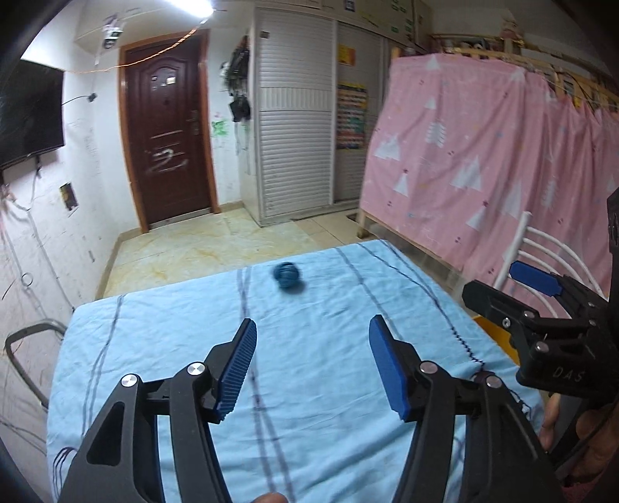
width of the blue ball @ (x=286, y=274) in scene:
3.2 cm
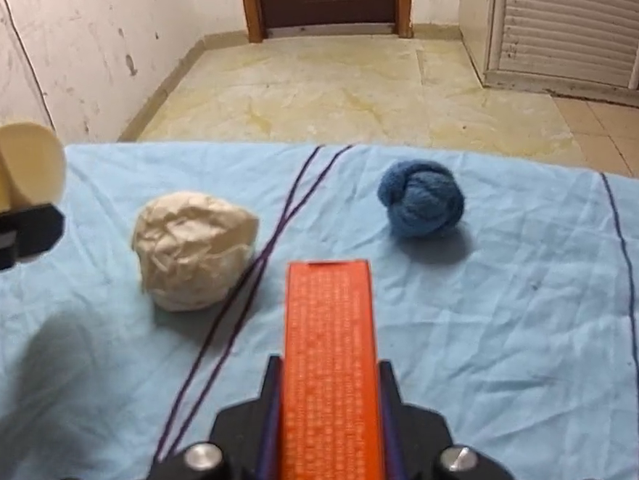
width of the round blue yarn ball @ (x=422, y=196) in scene:
3.2 cm
